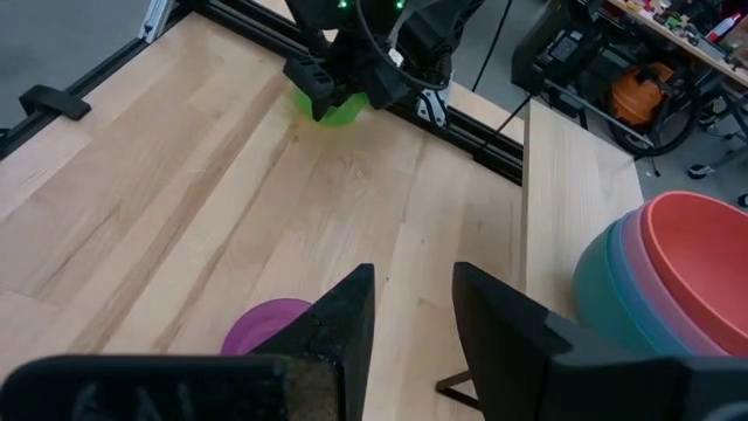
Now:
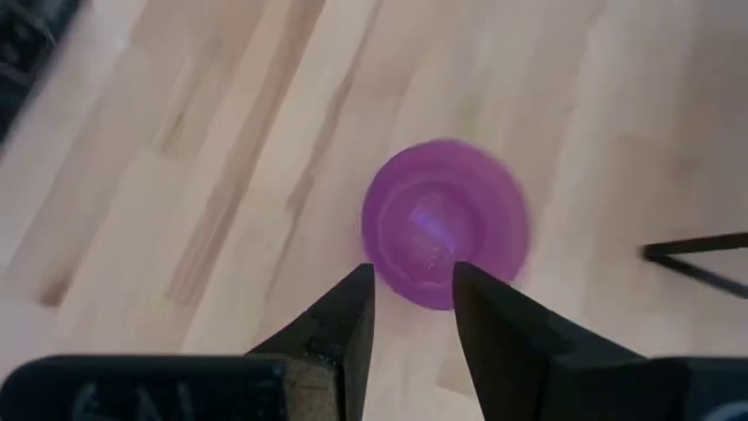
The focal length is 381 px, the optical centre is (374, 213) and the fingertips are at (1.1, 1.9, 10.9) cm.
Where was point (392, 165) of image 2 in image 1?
[251, 314]
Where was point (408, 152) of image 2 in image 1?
[265, 305]
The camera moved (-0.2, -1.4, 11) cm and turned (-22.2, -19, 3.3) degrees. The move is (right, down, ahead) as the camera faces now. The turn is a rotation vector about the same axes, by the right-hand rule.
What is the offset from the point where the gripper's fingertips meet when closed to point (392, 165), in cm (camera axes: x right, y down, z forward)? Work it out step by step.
Same point in image 1: (251, 314)
Lens distortion: small
Without the rotation = (251, 314) rotated by (22.2, 19, -3.3) degrees = (386, 164)
Parallax in x = 386 − 392 = -6 px, too small to triangulate
Estimated depth ≈ 30.0 cm
Right of the camera = (x − centre x) × depth ÷ focal length = (392 − 374) × 30.0 ÷ 381 = 1.4 cm
Down from the camera = (y − centre y) × depth ÷ focal length = (165 − 213) × 30.0 ÷ 381 = -3.8 cm
From the fingertips = (right, down, depth) − fingertips = (1.4, -3.8, 30.0) − (1.1, 1.9, 10.9) = (0.3, -5.7, 19.1) cm
Would closing now pinch that exact spot? no
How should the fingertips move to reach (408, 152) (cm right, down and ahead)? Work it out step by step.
Same point in image 1: (265, 305)
Lens distortion: small
Without the rotation = (265, 305) rotated by (22.2, 19, -3.3) degrees = (397, 156)
Parallax in x = 397 − 408 = -11 px
Pixels from centre = 397 − 374 = 23 px
Depth = (focal length × move right − pixels from centre × move ahead) ÷ parallax = (381 × (-0.2) − 23 × 11) ÷ (-11) = (-76.2 − 253) ÷ (-11) = -329.2 ÷ (-11) = 29.9 cm
Right of the camera = (x − centre x) × depth ÷ focal length = (408 − 374) × 29.9 ÷ 381 = 2.7 cm
Down from the camera = (y − centre y) × depth ÷ focal length = (152 − 213) × 29.9 ÷ 381 = -4.8 cm
From the fingertips = (right, down, depth) − fingertips = (2.7, -4.8, 29.9) − (1.1, 1.9, 10.9) = (1.6, -6.7, 19.0) cm
Would closing now pinch that exact spot? no
